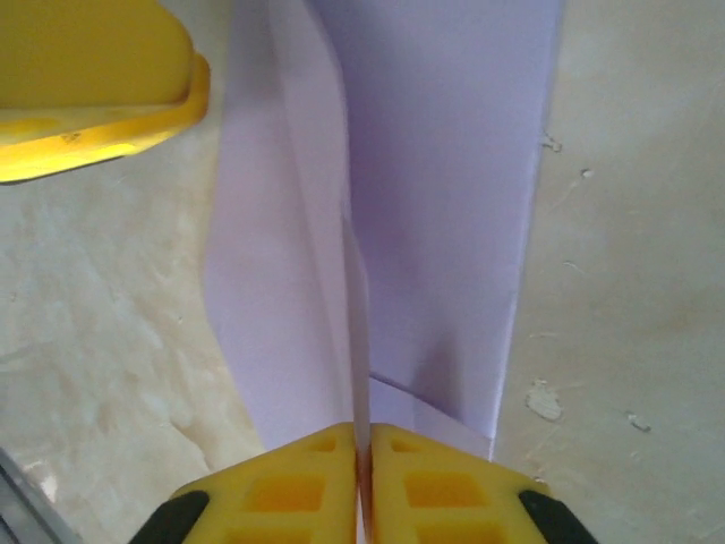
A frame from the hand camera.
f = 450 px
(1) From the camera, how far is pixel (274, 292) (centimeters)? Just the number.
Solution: 13
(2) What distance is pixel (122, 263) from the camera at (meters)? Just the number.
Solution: 0.17
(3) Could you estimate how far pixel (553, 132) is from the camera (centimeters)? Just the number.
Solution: 9
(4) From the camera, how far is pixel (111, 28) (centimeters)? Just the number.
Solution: 8
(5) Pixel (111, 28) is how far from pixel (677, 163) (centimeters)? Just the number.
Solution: 10
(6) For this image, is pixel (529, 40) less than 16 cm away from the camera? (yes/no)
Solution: yes
